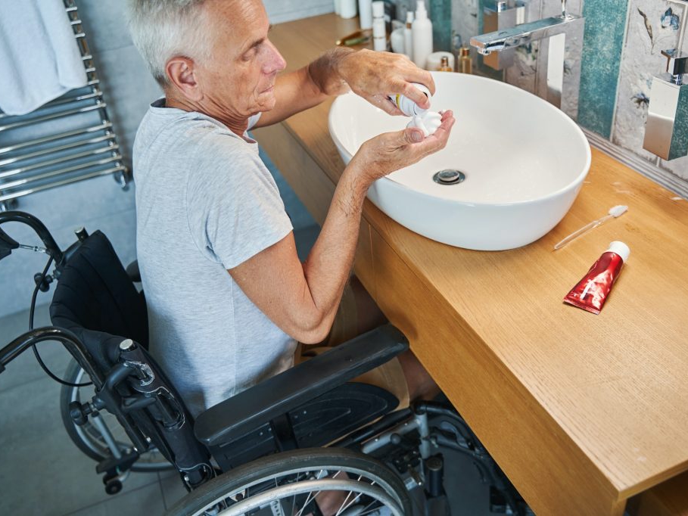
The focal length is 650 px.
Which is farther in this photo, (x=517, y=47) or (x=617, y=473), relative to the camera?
(x=517, y=47)

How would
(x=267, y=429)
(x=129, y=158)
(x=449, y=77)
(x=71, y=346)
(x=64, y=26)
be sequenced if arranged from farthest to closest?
1. (x=129, y=158)
2. (x=64, y=26)
3. (x=449, y=77)
4. (x=267, y=429)
5. (x=71, y=346)

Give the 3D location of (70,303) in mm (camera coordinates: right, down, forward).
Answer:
(-482, 79, 1140)

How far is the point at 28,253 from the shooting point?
2.54 meters

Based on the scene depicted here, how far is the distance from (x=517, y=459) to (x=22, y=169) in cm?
205

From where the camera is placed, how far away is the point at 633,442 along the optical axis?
80 centimetres

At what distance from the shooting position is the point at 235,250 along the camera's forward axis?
40.8 inches

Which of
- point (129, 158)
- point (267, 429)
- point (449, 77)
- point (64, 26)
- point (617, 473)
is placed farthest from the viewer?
point (129, 158)

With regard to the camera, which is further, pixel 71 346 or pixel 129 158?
pixel 129 158

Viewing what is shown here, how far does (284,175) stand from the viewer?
2004mm

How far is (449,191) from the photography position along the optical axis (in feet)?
4.35

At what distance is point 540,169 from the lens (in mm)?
1293

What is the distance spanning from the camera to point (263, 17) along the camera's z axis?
3.66 ft

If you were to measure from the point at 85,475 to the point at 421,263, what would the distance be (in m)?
1.38

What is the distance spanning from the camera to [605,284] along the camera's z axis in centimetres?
102

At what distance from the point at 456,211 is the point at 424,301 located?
19 centimetres

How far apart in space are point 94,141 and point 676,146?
1.98 meters

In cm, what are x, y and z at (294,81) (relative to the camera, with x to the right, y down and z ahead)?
(-12, -44, 163)

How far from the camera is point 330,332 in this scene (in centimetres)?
155

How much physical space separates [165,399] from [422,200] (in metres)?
0.55

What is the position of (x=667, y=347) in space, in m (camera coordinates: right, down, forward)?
(0.46, 0.13, 0.92)

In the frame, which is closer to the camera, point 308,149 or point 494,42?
point 494,42

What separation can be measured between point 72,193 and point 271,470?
1.79 m
